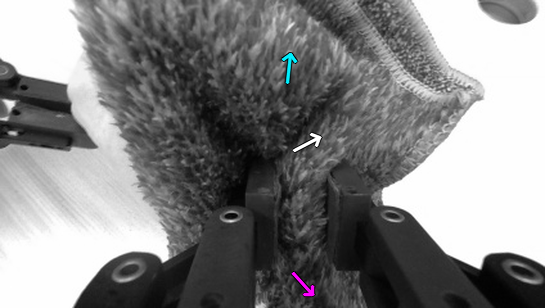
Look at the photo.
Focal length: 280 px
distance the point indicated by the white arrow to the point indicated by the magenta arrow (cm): 4.8
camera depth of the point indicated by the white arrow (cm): 8.6
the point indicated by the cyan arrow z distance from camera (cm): 7.5
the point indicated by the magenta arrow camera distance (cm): 8.5
